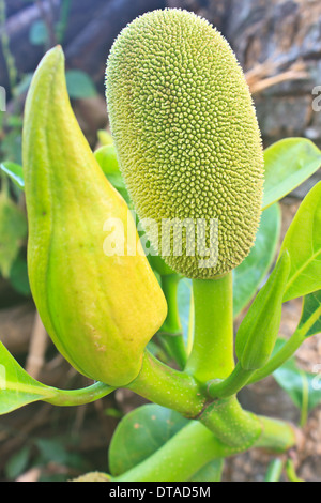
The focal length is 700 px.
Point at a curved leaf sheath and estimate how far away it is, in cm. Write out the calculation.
Pixel: (75, 240)
Edges: (43, 60), (120, 384)
Size in pixels = √((120 − 43)² + (384 − 60)²) = 333 px
Physical size ≈ 10.6 cm
Distance = focal length × physical size / size in pixels = 700 × 10.6 / 333 = 22.3 cm
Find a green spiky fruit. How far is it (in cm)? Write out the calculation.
Pixel: (187, 139)
Edges: (157, 11), (217, 276)
Size in pixels = √((217 − 157)² + (276 − 11)²) = 272 px
Physical size ≈ 9.5 cm
Distance = focal length × physical size / size in pixels = 700 × 9.5 / 272 = 24.4 cm
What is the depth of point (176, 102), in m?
0.241
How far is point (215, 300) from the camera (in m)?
0.281
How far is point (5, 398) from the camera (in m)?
0.241
